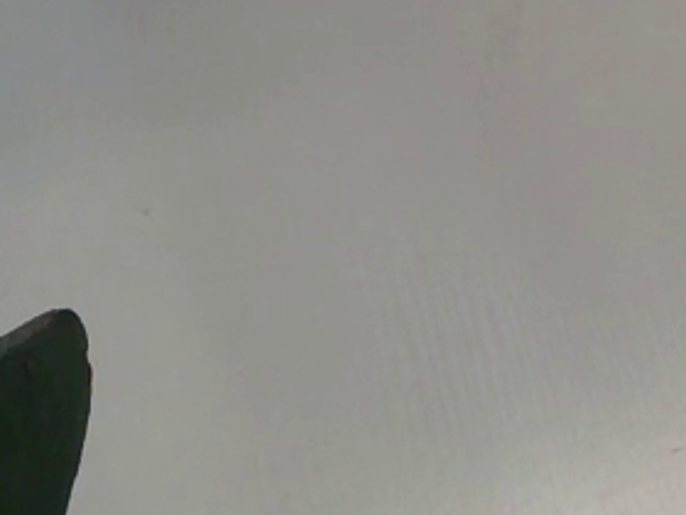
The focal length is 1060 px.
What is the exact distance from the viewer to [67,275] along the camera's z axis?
10.98 inches

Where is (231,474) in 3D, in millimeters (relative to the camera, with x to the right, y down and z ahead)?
(-29, 58, 288)

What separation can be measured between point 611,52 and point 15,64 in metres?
0.167

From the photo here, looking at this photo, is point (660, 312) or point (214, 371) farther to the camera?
point (660, 312)

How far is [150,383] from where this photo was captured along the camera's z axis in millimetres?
284

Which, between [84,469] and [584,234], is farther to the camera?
[584,234]

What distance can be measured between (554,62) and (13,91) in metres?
0.150

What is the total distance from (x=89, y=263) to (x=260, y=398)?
58 mm

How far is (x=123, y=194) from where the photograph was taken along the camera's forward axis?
281mm

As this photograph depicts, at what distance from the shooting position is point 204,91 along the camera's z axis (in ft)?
0.935

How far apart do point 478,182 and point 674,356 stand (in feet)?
0.262

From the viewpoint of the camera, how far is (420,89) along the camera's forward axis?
29.6 centimetres

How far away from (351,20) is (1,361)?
0.190 m

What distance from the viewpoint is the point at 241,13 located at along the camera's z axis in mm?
287

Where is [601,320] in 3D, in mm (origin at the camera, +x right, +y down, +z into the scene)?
(76, 18, 307)

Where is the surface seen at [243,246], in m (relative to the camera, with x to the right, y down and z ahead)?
(-0.026, -0.003, 0.287)

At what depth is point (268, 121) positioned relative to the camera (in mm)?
288

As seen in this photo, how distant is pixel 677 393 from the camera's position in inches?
12.29

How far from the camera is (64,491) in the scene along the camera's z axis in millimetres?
144

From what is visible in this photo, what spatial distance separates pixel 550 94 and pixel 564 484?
0.113 m
